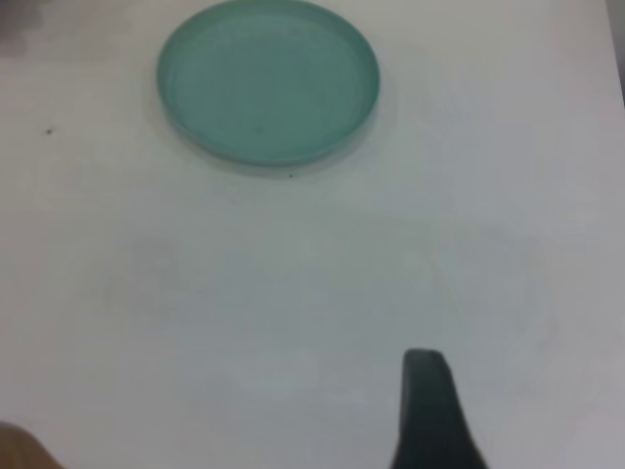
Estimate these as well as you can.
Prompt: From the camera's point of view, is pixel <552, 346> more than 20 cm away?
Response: Yep.

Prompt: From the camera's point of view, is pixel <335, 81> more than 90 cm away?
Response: Nope.

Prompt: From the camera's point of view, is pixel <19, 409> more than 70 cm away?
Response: Nope.

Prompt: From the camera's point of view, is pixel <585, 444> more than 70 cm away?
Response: Nope.

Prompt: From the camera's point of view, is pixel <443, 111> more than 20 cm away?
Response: Yep.

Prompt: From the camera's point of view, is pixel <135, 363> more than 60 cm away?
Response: Nope.

